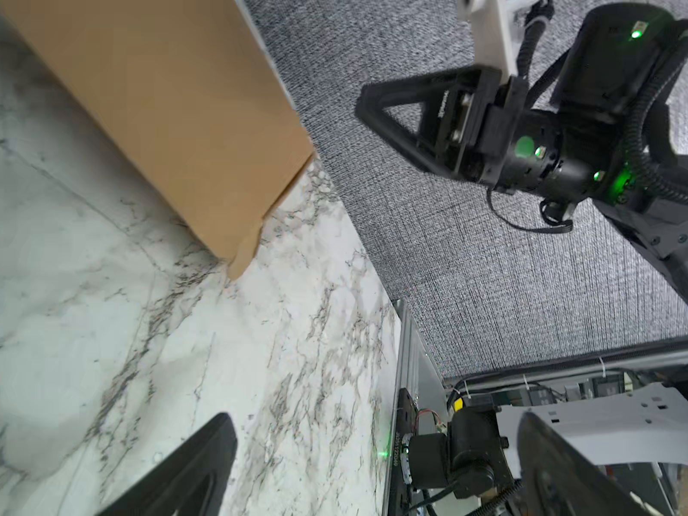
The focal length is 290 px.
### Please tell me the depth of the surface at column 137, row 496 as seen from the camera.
About 66mm

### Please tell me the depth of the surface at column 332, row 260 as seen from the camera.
About 396mm

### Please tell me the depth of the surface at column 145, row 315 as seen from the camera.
About 177mm

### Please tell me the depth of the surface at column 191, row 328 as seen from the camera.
About 198mm

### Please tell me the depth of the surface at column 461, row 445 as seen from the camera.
About 342mm

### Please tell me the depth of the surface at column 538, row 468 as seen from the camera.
About 65mm

